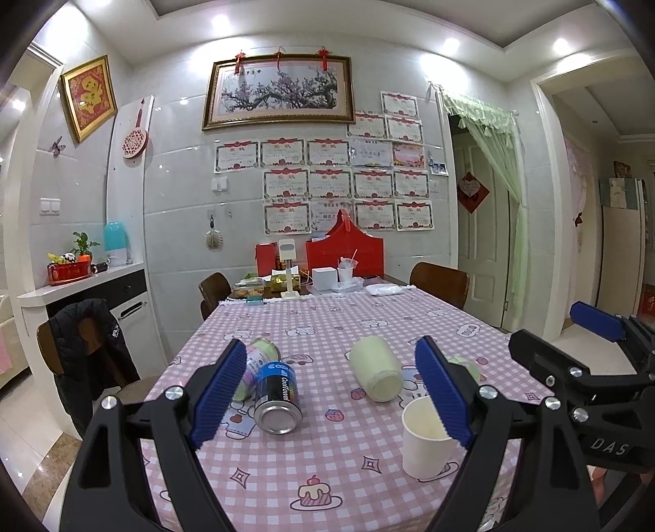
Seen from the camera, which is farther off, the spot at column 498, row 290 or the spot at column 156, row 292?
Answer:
The spot at column 498, row 290, I'd say.
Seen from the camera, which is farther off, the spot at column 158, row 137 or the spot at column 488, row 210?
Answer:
The spot at column 488, row 210, I'd say.
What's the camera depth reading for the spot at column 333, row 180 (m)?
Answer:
Close to 1.43 metres.
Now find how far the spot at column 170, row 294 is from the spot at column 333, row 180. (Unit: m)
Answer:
About 1.25 metres, straight-line.
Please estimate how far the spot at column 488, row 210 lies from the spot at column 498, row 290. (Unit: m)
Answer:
~0.77 metres
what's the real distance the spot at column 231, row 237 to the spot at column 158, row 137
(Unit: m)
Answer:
Best guess: 0.89 metres.
